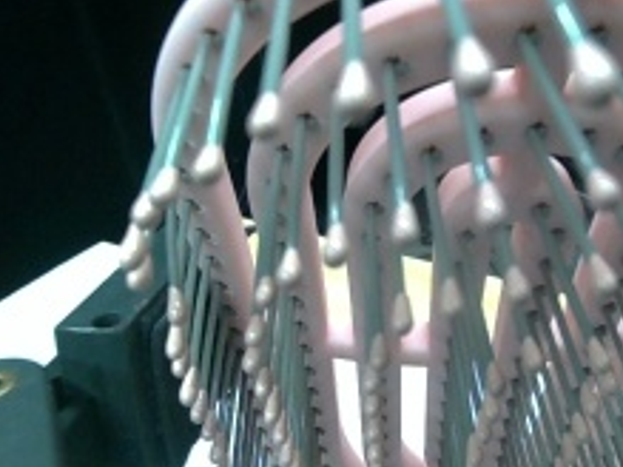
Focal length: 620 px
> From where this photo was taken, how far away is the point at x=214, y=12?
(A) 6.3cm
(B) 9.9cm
A
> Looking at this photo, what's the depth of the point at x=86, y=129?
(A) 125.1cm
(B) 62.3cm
A
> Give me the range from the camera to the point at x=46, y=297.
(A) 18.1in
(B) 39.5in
A
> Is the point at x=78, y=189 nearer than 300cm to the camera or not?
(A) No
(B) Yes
B
